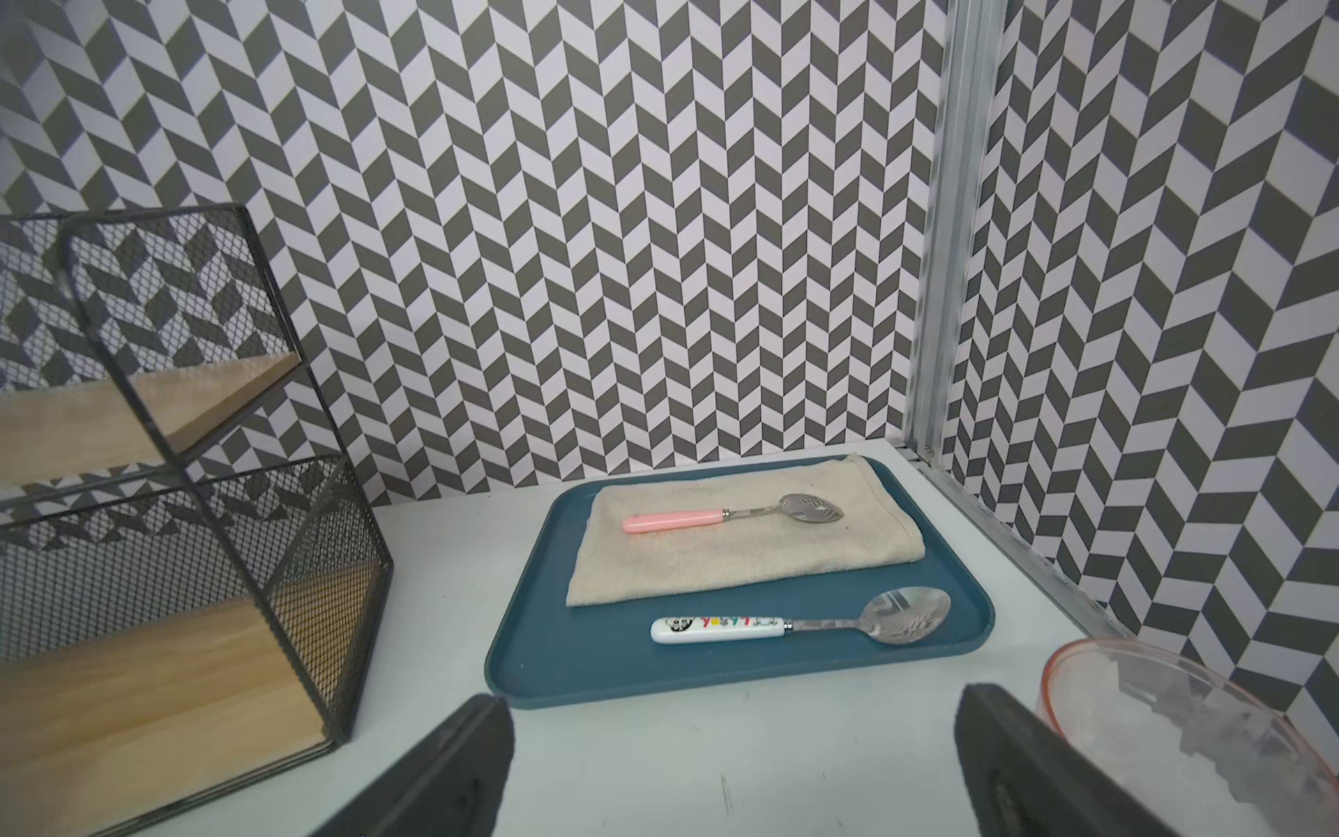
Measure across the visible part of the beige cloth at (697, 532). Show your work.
Real size ~ 25.3 cm
Endpoints: (579, 548), (899, 507)
Apparent size = sqrt((899 - 579)**2 + (548 - 507)**2) = 323 px
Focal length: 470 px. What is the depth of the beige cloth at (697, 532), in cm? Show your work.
Depth = focal length * real size / apparent size = 470 * 25.3 / 323 = 36.8 cm
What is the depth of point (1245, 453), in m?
0.263
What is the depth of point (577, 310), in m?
0.464
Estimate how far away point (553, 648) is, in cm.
29.3
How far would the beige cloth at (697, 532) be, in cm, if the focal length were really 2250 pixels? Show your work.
Depth = focal length * real size / apparent size = 2250 * 25.3 / 323 = 176.2 cm
